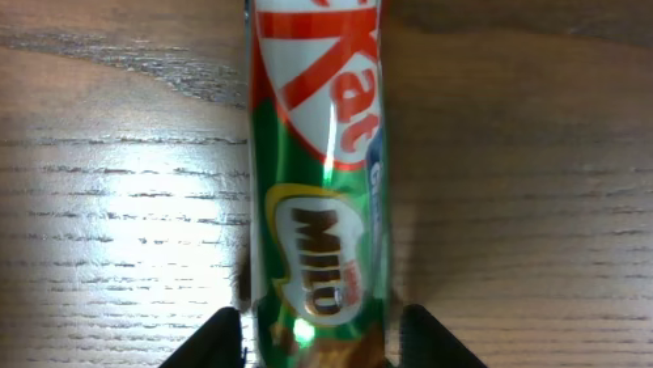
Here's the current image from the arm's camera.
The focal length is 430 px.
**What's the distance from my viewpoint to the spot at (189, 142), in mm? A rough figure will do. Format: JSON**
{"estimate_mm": 85}

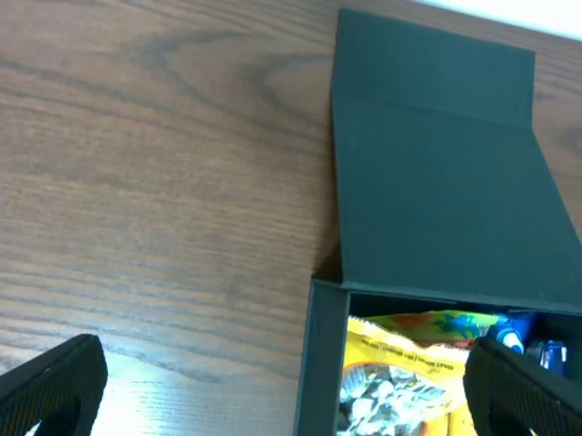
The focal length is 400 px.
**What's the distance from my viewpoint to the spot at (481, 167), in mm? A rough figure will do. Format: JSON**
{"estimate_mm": 333}

